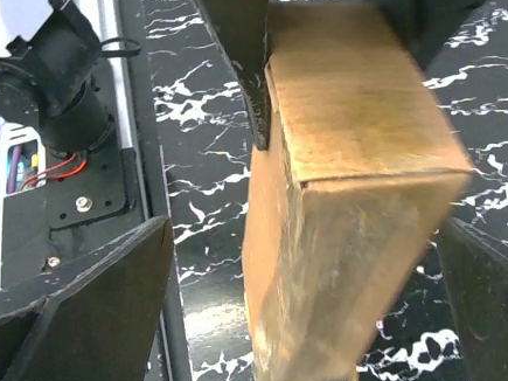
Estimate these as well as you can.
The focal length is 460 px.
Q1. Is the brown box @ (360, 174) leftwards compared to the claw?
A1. No

